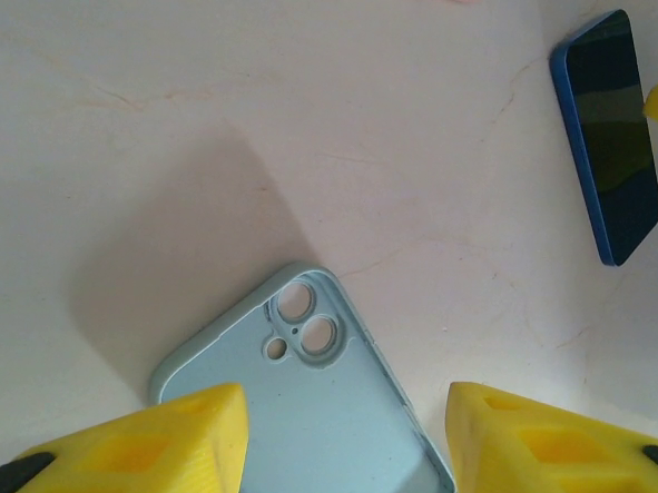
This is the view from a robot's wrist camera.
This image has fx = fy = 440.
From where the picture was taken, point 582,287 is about 27 centimeters away.
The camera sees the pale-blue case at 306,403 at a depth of 17 centimeters.
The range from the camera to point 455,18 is 20 centimeters.
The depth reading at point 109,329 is 14 centimeters.
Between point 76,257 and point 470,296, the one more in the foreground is point 76,257.
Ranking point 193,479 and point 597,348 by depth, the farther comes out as point 597,348.
